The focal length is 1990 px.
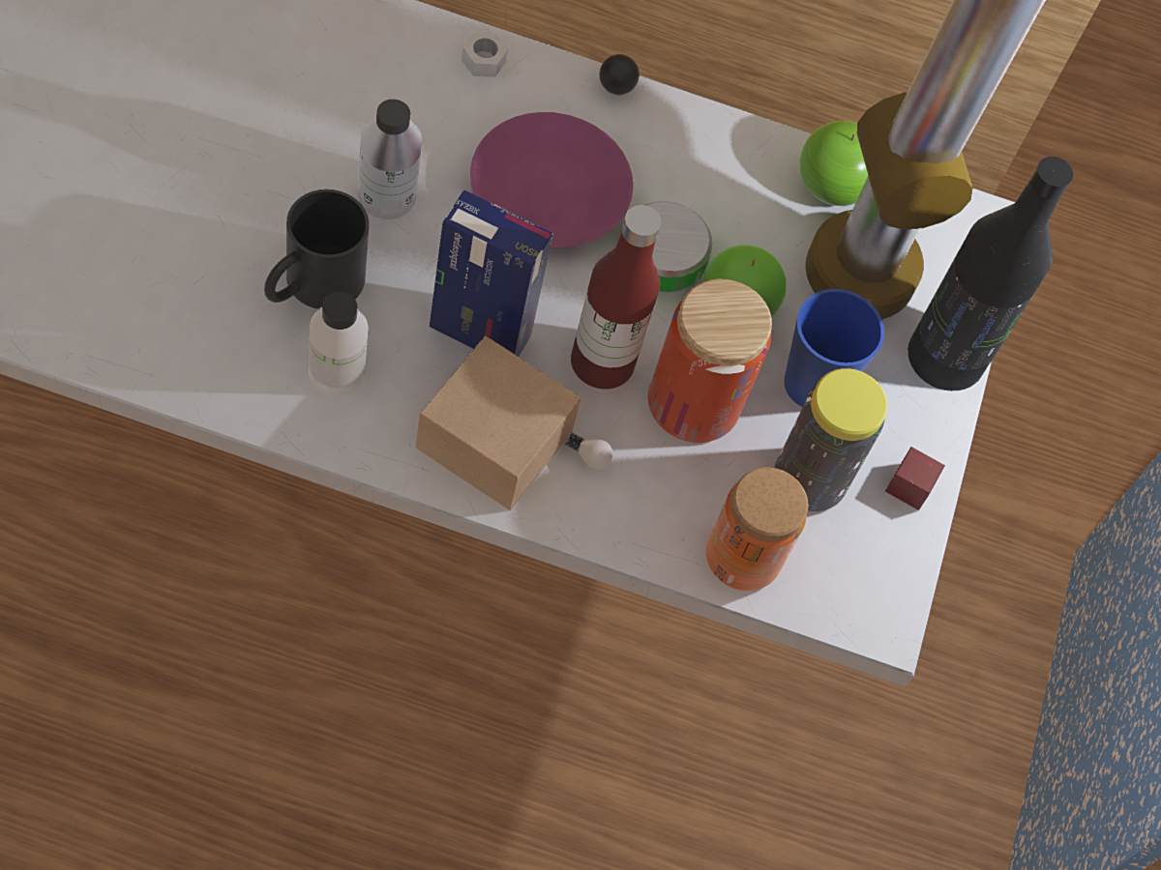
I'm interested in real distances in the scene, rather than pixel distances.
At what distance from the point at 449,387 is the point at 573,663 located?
2.389 ft

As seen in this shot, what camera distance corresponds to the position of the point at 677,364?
5.600ft

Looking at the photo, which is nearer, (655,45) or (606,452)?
(606,452)

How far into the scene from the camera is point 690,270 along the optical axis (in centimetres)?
184.9

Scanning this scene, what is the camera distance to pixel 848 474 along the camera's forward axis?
1.720 m

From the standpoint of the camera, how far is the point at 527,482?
1741 millimetres

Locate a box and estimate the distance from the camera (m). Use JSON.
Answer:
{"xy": [496, 422], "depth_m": 1.709}

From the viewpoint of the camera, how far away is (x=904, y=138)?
5.557 feet

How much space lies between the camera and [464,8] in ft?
7.753

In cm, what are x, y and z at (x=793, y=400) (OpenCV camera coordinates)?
(19.7, -3.2, 183.5)

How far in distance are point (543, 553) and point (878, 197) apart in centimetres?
42.6

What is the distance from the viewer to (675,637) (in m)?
2.402

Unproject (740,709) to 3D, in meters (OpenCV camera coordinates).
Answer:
(0.191, 0.327, 2.370)

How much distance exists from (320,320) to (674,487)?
1.141 ft

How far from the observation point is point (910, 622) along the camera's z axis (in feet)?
5.729

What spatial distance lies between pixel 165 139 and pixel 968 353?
77.6 cm

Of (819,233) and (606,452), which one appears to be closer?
(606,452)

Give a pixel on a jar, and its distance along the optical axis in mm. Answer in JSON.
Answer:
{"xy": [834, 435], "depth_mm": 1663}

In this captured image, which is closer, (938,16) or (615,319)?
(615,319)
